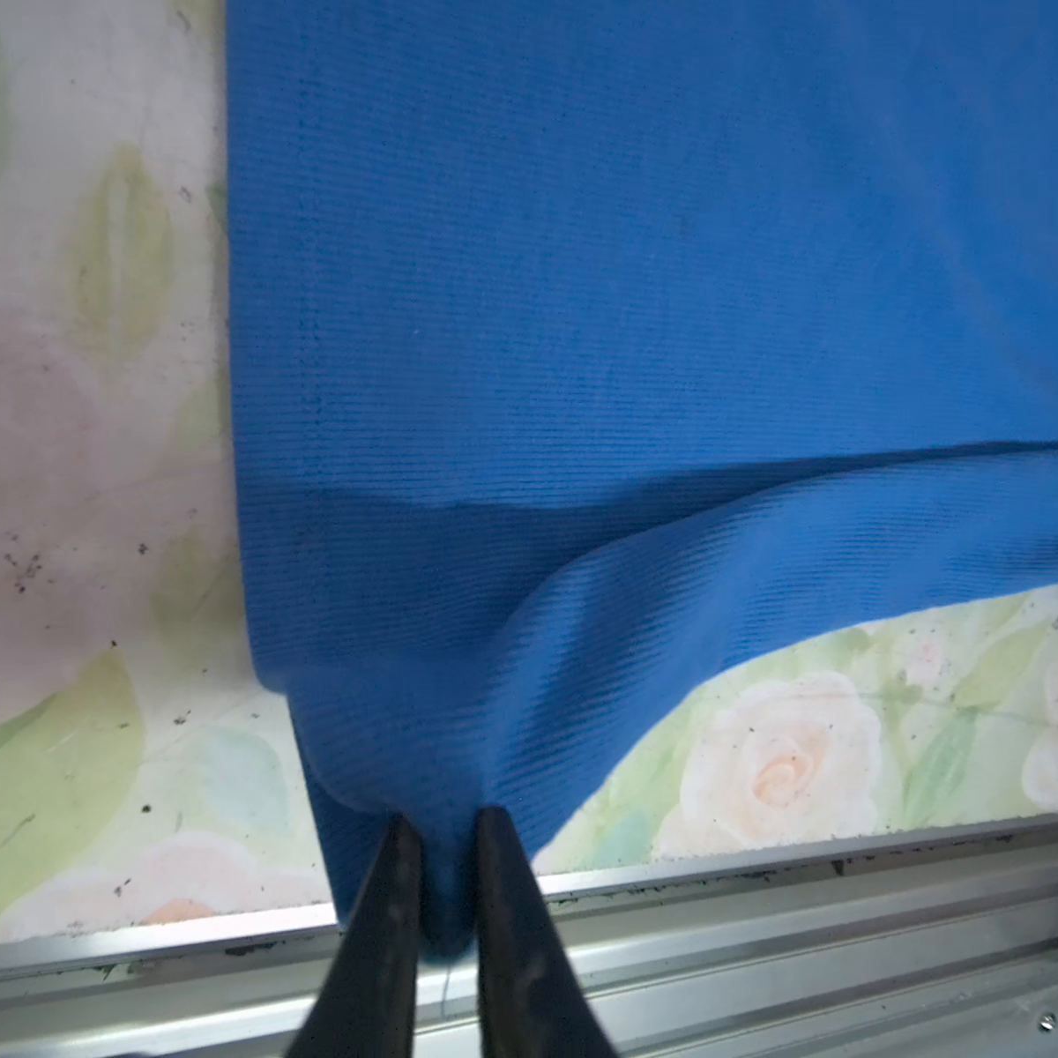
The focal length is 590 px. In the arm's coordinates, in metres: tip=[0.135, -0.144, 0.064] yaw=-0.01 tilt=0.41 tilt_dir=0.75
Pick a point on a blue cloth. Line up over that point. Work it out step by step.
Blue cloth: pixel (752, 324)
Going straight down, the gripper lands at: (448, 854)
Gap right in the image ≈ 0.098 m
Gap up in the image ≈ 0.083 m
Image right, in the arm's axes = (cos(yaw), sin(yaw)) = (cos(-0.01), sin(-0.01)) = (1.000, -0.010)
Image up, in the arm's axes = (-sin(yaw), cos(yaw)) = (0.010, 1.000)
Move = gap right × image right + gap up × image up = 0.098 × (1.000, -0.010) + 0.083 × (0.010, 1.000) = (0.099, 0.082) m
Target = tip + move = (0.135, -0.144) + (0.099, 0.082) = (0.234, -0.062) m
Length of the move = √(0.099² + 0.082²) = 0.129 m
Lined up before moving (within 0.02 m)? 0.129 ≥ 0.02, so no
